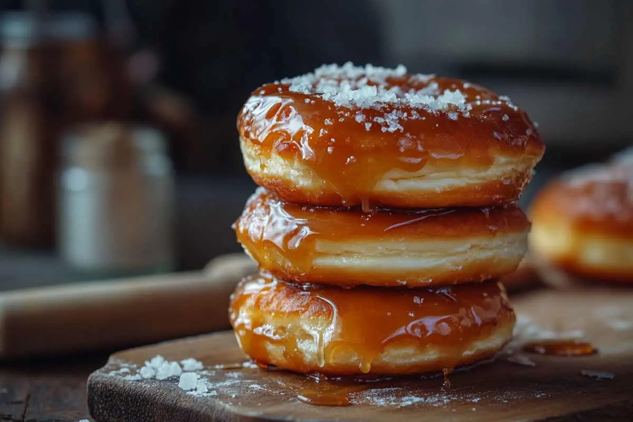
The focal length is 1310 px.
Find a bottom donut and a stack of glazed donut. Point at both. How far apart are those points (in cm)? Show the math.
Bottom donut: pixel (368, 325), depth ≈ 41.7 cm
Stack of glazed donut: pixel (379, 220), depth ≈ 41.5 cm
Offset in the image plane ≈ 3.4 cm
Depth offset = 41.7 - 41.5 = 0.2 cm
Total distance = sqrt(offset in the image plane^2 + depth offset^2) = sqrt(3.4^2 + 0.2^2) = 3.4 cm
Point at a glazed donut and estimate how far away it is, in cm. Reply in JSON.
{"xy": [386, 139], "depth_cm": 40.8}
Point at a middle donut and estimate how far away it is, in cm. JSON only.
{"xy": [382, 243], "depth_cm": 41.2}
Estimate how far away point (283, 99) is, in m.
0.426
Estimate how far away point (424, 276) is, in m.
0.418
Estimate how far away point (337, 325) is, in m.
0.418
